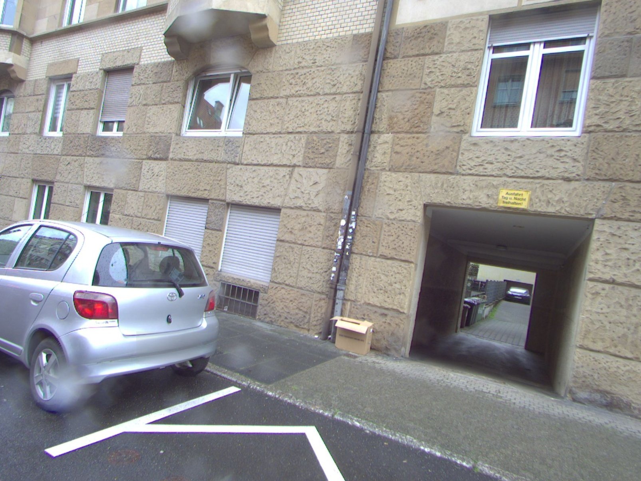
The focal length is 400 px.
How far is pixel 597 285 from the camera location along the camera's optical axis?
5.18m

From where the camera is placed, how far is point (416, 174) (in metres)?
6.42

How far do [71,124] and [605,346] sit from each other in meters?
13.3

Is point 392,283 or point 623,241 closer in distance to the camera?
point 623,241

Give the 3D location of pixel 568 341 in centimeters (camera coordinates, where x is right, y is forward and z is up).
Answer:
(393, 643, -155)

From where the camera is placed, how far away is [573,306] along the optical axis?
6.58m

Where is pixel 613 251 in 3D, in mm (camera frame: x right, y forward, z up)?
(3668, 5126, -133)

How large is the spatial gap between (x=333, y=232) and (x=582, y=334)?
3811mm

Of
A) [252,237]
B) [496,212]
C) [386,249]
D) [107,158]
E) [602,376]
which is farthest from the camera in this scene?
[107,158]

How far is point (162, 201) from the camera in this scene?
9137 millimetres

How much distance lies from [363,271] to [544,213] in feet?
8.88

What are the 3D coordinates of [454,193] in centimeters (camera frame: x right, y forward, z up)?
(201, 608, 69)

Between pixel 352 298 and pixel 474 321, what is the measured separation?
42.0 ft

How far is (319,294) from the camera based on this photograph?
6.96 meters

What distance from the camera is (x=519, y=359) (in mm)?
10887

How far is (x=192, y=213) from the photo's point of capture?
28.9ft

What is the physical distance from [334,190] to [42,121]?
35.5ft

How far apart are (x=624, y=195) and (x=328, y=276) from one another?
166 inches

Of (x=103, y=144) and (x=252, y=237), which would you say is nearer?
(x=252, y=237)

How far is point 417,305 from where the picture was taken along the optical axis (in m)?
6.71

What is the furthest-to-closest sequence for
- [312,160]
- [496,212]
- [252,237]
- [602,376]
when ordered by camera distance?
[252,237] > [312,160] > [496,212] > [602,376]

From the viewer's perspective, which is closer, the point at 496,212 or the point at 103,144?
the point at 496,212

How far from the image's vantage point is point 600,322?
16.8 feet
